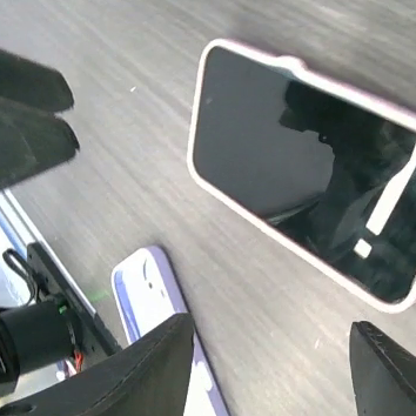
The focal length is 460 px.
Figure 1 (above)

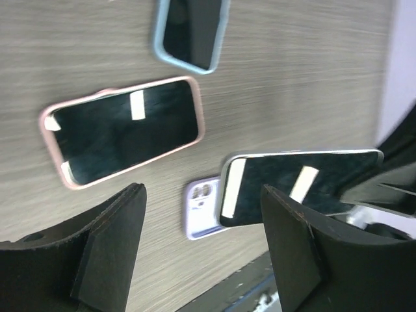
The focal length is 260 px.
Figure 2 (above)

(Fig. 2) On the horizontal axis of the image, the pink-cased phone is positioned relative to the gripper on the left.
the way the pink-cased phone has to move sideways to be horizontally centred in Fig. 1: left.
